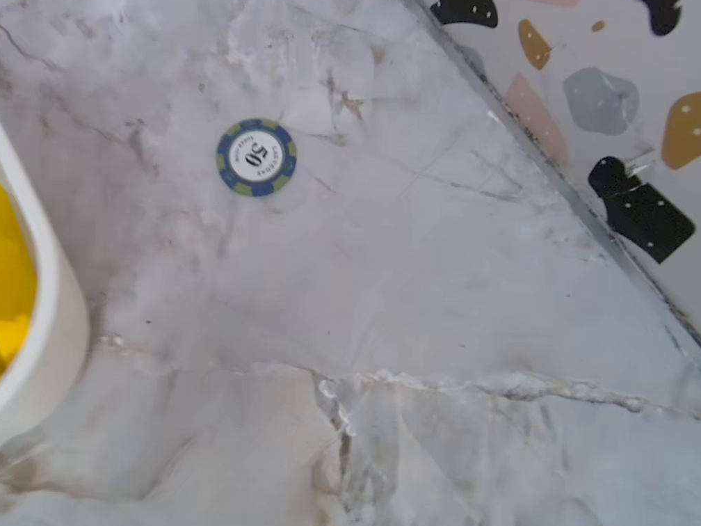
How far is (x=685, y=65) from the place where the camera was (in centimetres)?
24.7

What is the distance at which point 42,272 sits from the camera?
13.3 cm

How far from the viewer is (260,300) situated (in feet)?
0.68

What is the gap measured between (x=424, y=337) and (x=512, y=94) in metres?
0.18

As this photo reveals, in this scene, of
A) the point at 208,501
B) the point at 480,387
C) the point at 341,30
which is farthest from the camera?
the point at 341,30

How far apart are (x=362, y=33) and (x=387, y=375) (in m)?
0.17

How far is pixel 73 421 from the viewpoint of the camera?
0.17 metres

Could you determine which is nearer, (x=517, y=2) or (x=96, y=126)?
(x=96, y=126)

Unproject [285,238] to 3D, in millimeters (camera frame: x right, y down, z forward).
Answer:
(-32, -11, 221)

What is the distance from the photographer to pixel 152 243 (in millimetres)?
209

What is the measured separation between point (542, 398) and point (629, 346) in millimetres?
46

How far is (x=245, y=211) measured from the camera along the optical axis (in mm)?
223

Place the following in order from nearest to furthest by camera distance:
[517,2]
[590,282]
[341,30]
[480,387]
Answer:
[480,387], [590,282], [341,30], [517,2]

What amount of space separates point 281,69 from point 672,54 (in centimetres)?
17.6

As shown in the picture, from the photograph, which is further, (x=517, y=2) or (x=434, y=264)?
(x=517, y=2)

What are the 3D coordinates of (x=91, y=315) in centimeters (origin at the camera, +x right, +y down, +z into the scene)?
(-11.7, 2.2, 19.1)

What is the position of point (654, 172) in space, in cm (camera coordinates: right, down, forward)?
(14.7, -4.0, 27.6)

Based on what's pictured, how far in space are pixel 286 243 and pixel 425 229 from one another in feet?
0.22

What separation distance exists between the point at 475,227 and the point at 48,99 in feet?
0.74

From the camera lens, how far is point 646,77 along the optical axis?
0.26 metres

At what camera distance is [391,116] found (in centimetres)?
25.5

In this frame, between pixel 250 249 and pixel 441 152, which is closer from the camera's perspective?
pixel 250 249

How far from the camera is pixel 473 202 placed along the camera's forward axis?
24.4 cm
